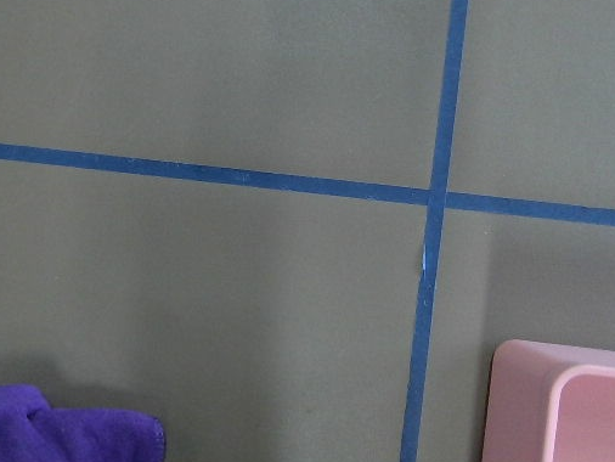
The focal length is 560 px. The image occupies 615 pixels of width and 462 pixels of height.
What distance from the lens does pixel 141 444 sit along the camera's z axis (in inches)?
13.09

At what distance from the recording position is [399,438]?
351mm

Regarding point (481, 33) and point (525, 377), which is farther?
point (481, 33)

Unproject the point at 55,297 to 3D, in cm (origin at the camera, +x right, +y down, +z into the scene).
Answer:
(-16.0, 4.2, 35.0)

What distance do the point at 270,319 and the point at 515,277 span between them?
152 mm

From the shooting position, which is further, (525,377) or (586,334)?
(586,334)

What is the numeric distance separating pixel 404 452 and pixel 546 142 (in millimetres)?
208

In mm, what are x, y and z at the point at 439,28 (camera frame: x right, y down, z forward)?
(81, -125, 347)

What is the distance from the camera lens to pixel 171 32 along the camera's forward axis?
347 mm

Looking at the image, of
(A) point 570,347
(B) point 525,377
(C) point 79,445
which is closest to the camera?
(B) point 525,377

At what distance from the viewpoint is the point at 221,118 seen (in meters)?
0.348

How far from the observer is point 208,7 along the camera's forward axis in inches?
13.67

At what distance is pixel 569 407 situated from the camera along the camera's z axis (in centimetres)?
34.6

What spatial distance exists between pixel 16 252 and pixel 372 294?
226 mm

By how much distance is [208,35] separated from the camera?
34.7 centimetres

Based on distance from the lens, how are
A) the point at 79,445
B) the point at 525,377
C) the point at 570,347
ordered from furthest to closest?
the point at 570,347
the point at 79,445
the point at 525,377

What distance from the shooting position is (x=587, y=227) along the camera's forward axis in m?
0.349

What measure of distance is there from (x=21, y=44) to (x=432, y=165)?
271 millimetres

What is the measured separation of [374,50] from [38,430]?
30.0 cm

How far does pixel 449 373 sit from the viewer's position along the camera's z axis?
35.0 centimetres

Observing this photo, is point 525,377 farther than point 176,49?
No

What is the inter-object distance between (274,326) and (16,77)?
0.749ft

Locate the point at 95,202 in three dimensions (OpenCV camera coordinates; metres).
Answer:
(-0.134, -0.018, 0.349)
